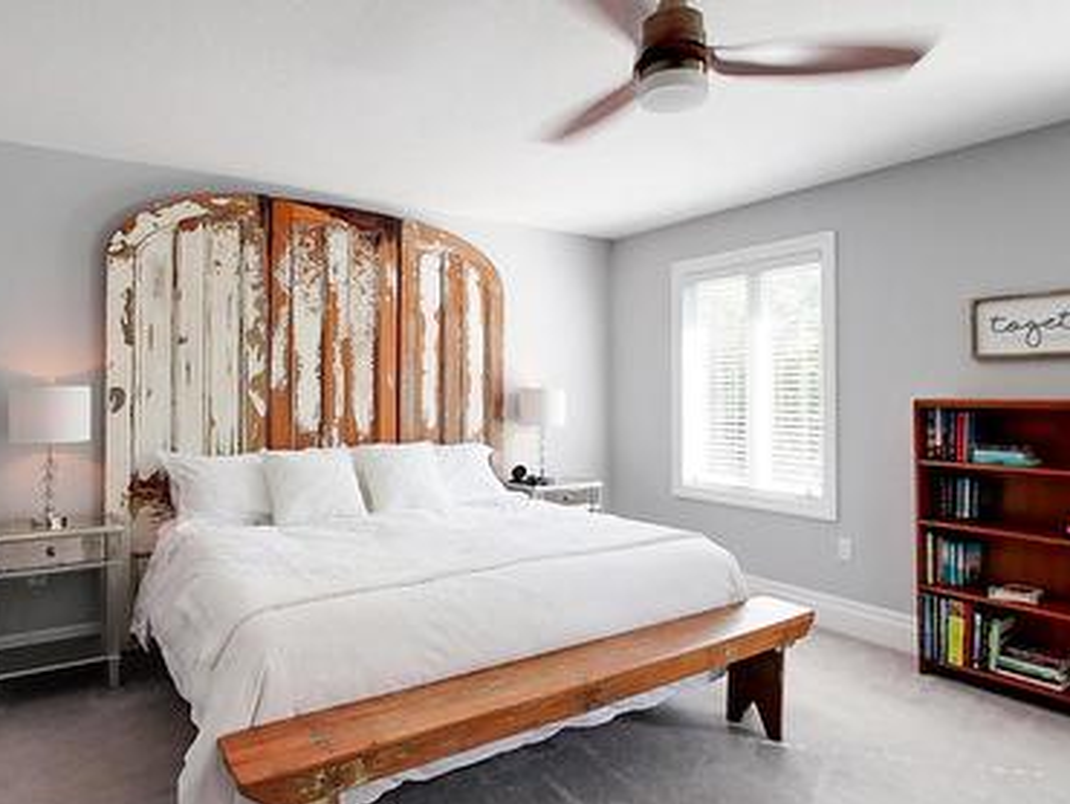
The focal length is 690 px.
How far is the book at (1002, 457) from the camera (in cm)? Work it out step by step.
Opposite edges: (971, 453), (1040, 458)
Real size ≈ 30.9 cm
Size in pixels = √((1040 − 971)² + (458 − 453)²) = 69 px
Distance from the camera = focal length × real size / size in pixels = 690 × 30.9 / 69 = 309.0 cm
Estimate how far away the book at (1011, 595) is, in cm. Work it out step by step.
Opposite edges: (986, 591), (1043, 595)
Real size ≈ 25.3 cm
Size in pixels = √((1043 − 986)² + (595 − 591)²) = 57 px
Distance from the camera = focal length × real size / size in pixels = 690 × 25.3 / 57 = 306.3 cm
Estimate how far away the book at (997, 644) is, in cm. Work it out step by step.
Opposite edges: (1010, 618), (988, 670)
Real size ≈ 25.1 cm
Size in pixels = √((1010 − 988)² + (670 − 618)²) = 56 px
Distance from the camera = focal length × real size / size in pixels = 690 × 25.1 / 56 = 309.3 cm
